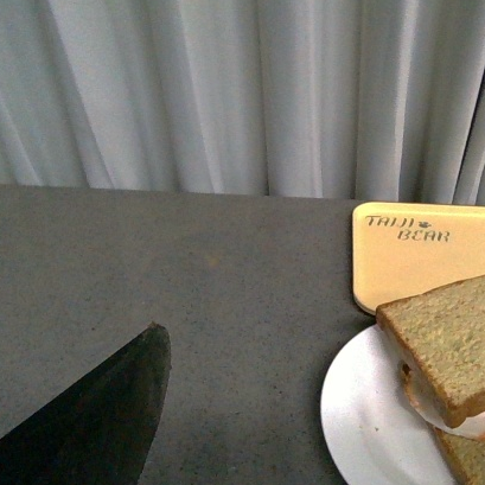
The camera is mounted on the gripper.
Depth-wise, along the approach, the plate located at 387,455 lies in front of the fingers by 6 in.
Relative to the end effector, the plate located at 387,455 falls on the right.
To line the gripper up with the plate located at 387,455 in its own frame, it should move 2 in right and 9 in down.
